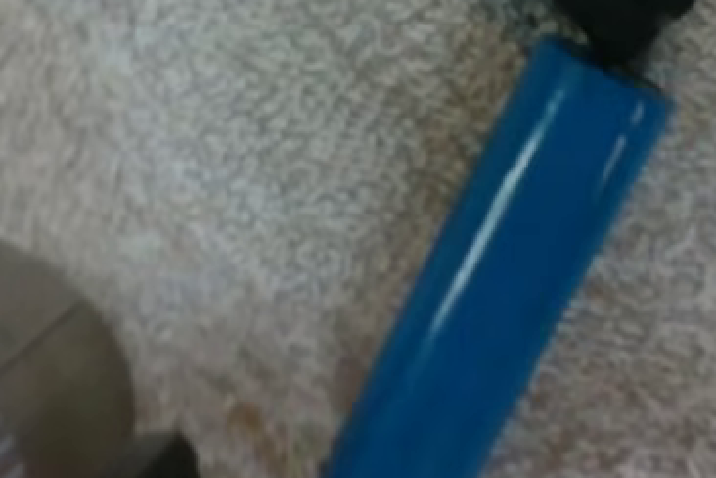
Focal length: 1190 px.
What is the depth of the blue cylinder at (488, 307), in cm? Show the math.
True size ≈ 1.7 cm
Edge pixels: (422, 272), (548, 339)
Size in pixels = √((548 - 422)² + (339 - 272)²) = 143 px
Distance = focal length × true size / size in pixels = 1190 × 1.7 / 143 = 14.1 cm
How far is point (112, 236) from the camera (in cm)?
15.5
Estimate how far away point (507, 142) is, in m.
0.138
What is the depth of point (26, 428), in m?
0.136
